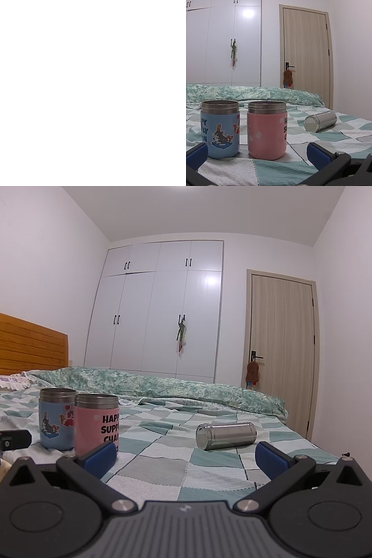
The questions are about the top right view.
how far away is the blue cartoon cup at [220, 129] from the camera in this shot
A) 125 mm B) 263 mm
B
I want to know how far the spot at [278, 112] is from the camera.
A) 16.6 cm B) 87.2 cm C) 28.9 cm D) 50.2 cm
C
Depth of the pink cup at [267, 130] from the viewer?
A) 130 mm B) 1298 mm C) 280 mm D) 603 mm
C
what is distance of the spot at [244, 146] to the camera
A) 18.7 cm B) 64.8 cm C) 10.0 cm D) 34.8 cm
D
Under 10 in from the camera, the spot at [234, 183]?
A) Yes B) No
A
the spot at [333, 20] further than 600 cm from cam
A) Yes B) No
B
